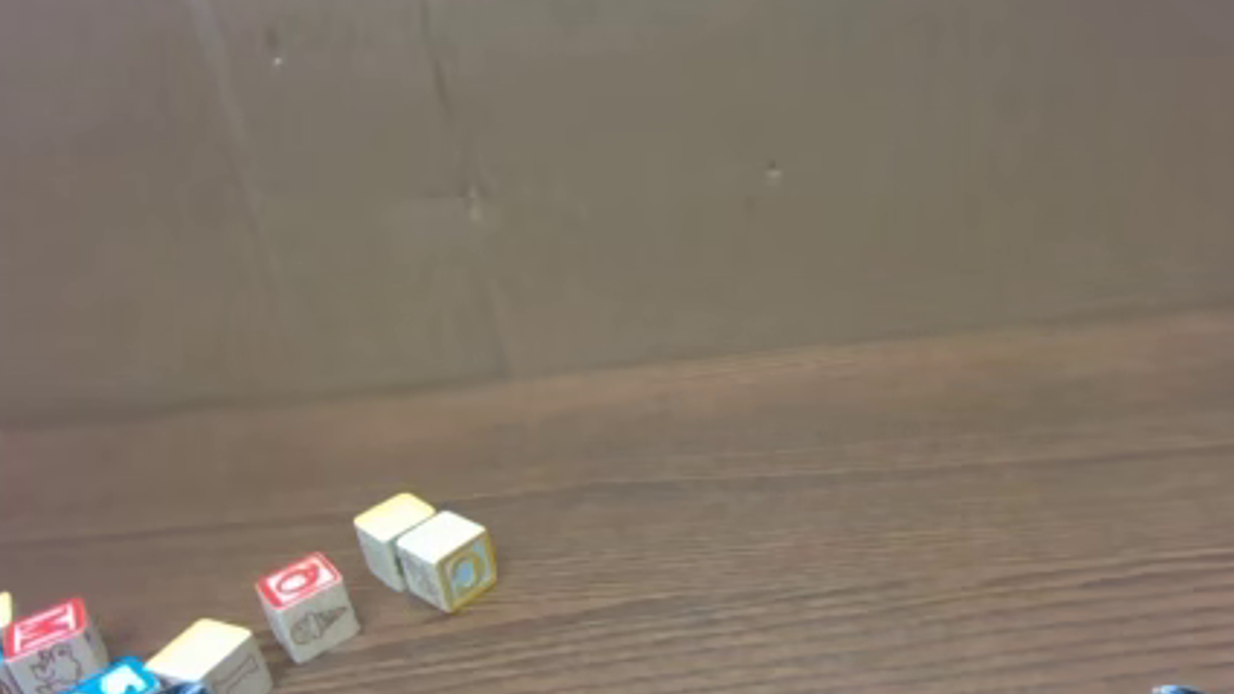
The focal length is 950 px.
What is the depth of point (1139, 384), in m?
0.522
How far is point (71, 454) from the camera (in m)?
0.642
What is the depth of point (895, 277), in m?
0.603
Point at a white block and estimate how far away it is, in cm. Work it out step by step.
Position in the image: (306, 588)
Endpoints: (289, 567), (329, 648)
Apparent span = √((329 - 289)² + (648 - 567)²) = 90 px
Real span ≈ 3.9 cm
Depth = focal length × real span / apparent span = 950 × 3.9 / 90 = 41.2 cm
